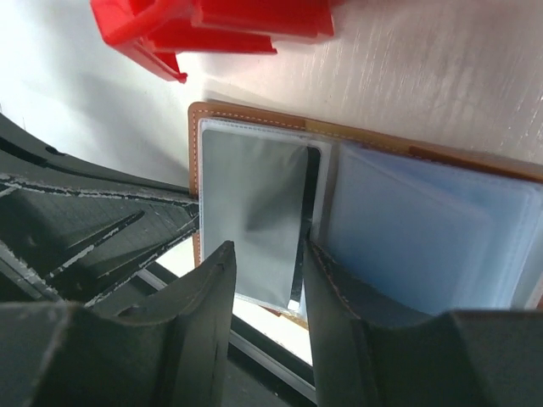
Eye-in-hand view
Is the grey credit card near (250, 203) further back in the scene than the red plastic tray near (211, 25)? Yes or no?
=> Yes.
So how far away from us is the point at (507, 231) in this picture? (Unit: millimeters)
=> ~97mm.
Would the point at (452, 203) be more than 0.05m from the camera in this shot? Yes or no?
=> Yes.
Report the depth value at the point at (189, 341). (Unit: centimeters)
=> ~7cm.
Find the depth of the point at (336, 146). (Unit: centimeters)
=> ~13cm.
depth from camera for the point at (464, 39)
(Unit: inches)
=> ~4in.
